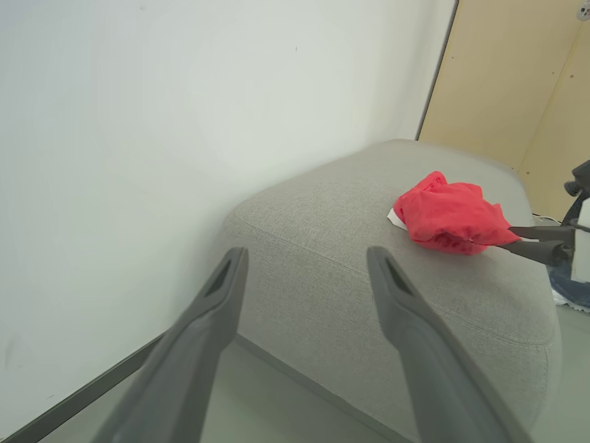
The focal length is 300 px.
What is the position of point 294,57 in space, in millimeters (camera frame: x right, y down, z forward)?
(-2, -344, 619)

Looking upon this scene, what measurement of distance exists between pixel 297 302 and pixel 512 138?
1.634m

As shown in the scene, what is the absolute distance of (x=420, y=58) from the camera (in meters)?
1.252

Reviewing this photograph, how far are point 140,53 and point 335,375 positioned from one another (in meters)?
0.522

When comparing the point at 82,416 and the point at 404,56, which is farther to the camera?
the point at 404,56

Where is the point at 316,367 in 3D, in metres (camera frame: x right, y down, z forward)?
(0.034, 0.226, 0.465)

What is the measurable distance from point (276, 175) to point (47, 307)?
1.617 feet

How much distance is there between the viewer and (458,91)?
5.005ft

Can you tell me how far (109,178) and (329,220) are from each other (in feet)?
1.050

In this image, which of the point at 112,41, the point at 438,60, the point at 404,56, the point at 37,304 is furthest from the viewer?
the point at 438,60

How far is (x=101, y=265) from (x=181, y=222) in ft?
0.467

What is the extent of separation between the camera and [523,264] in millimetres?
428

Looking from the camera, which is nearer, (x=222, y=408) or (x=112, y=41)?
(x=112, y=41)

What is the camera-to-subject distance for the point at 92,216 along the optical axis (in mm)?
421

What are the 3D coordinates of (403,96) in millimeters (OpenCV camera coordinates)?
(473, -542, 1261)

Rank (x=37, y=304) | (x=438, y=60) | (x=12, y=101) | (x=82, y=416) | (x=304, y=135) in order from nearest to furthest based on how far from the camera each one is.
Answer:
(x=12, y=101)
(x=37, y=304)
(x=82, y=416)
(x=304, y=135)
(x=438, y=60)

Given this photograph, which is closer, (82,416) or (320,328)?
(320,328)

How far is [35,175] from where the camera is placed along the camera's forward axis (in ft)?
1.143

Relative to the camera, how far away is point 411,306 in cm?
8.5

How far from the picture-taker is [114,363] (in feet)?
1.807

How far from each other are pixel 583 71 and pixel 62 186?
1952 millimetres

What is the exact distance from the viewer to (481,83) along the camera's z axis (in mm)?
1460

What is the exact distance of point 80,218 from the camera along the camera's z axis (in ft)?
1.340
